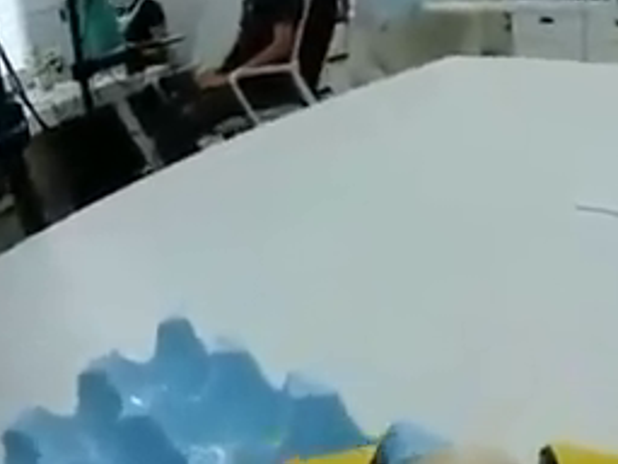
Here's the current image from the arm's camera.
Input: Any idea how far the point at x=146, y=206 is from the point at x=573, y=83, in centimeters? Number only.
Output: 59.8
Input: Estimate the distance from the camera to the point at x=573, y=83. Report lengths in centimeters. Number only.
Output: 64.9
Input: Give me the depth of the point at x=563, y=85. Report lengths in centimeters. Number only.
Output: 63.6
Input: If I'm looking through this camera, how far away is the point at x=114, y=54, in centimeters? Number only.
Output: 155.5
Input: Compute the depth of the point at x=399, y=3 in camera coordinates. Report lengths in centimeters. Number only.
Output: 271.0
